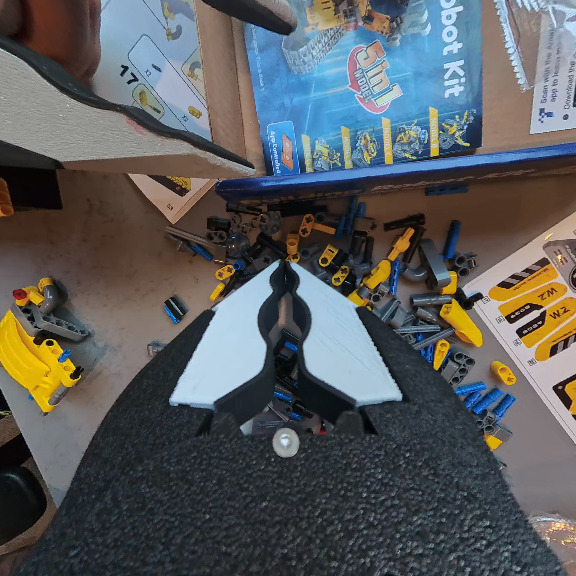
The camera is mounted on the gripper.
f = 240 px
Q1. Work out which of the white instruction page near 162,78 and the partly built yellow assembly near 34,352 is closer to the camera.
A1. The white instruction page.

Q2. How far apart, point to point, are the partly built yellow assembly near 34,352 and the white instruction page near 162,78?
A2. Around 8.3 inches.

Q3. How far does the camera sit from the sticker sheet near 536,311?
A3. Around 6.4 inches.

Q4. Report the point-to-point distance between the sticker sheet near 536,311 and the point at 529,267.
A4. Around 1.3 inches.

